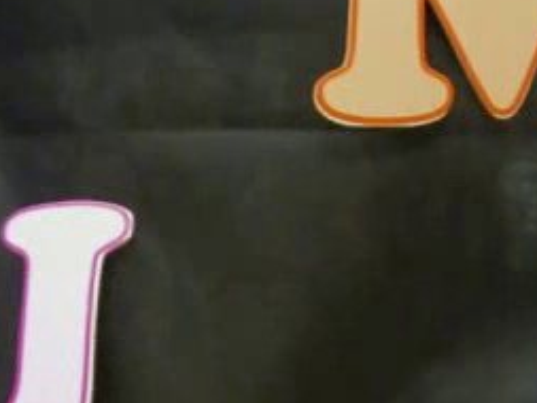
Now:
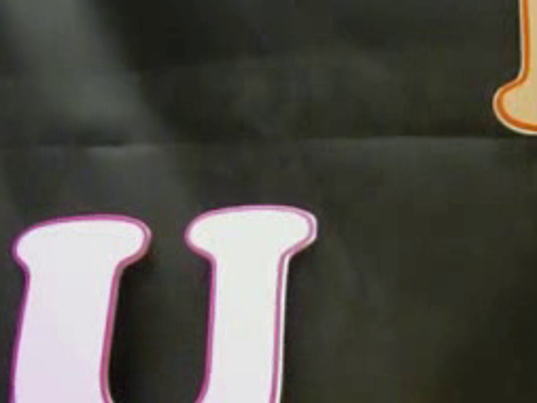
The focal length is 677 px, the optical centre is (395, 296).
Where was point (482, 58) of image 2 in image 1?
[311, 46]
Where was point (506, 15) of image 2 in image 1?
[336, 1]
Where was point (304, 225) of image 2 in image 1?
[120, 222]
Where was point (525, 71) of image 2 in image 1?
[350, 59]
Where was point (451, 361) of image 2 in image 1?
[271, 365]
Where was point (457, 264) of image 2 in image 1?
[276, 263]
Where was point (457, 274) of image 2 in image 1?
[276, 274]
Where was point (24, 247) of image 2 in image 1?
out of view
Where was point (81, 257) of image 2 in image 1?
out of view
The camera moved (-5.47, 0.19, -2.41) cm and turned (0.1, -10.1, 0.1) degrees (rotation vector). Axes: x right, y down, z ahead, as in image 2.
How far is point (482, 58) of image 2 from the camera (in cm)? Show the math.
In image 1: (311, 46)
Lens distortion: too large to triangulate
Depth ≈ 56.6 cm
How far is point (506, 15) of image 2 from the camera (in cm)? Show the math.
In image 1: (336, 1)
Lens distortion: too large to triangulate
Depth ≈ 56.1 cm
